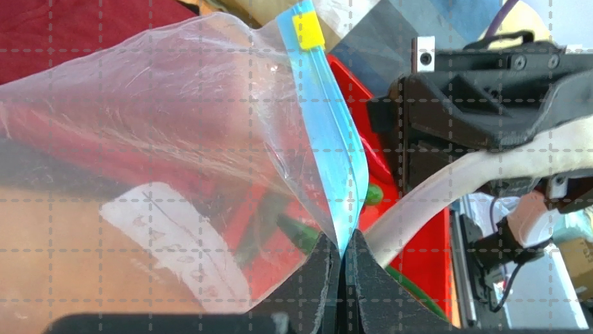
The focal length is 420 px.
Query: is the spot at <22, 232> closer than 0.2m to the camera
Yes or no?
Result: no
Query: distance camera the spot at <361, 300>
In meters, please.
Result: about 0.08m
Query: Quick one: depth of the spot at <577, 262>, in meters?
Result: about 3.25m
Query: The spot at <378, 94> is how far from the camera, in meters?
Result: about 0.69m
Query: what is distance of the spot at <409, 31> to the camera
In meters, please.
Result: about 0.64m
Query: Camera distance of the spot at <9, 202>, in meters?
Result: about 0.32m
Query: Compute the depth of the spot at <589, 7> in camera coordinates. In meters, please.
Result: about 0.77m
